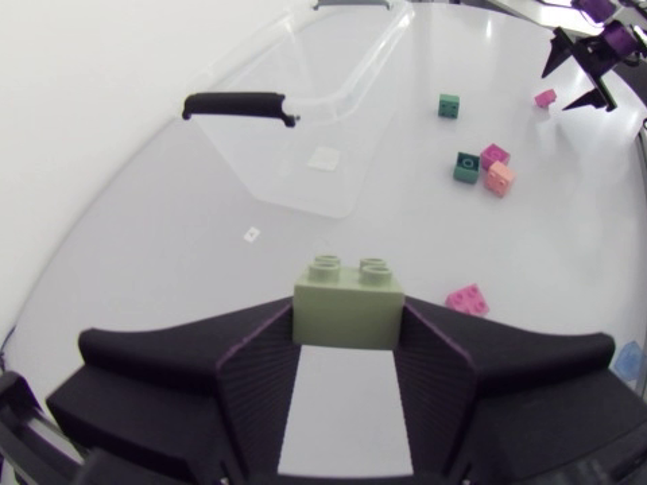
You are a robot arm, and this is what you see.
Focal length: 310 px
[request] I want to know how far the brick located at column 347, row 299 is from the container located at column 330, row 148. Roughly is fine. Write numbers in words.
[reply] eight inches
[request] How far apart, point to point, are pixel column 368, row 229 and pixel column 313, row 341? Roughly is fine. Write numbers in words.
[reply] ten inches
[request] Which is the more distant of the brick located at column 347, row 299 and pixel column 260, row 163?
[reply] pixel column 260, row 163
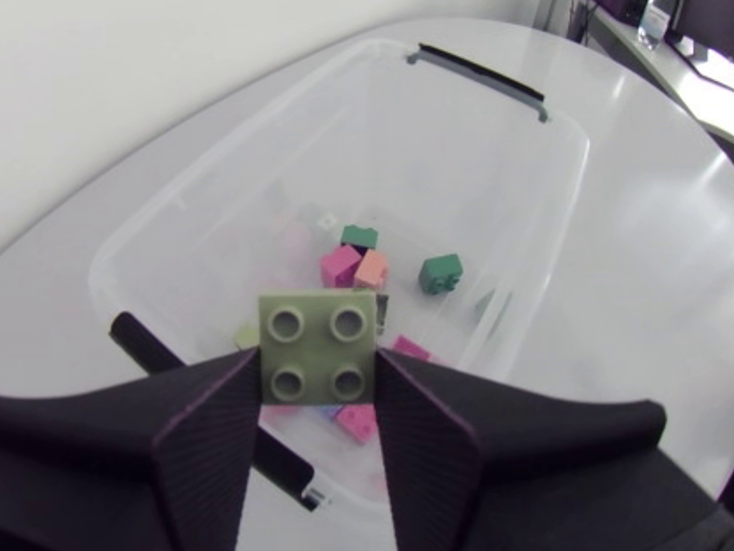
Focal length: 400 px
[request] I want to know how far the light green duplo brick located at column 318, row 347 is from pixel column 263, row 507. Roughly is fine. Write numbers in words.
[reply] nine inches
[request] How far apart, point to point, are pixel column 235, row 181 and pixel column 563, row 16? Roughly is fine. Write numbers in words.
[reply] thirty-five inches
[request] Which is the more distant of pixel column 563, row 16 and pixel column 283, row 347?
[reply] pixel column 563, row 16
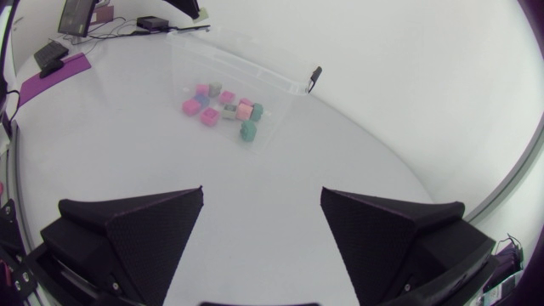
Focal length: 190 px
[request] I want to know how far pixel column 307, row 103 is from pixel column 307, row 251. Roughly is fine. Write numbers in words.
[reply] nineteen inches
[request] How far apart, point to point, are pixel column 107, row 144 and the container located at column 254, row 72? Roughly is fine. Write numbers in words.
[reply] twelve inches
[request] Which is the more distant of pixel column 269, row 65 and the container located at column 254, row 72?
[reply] pixel column 269, row 65
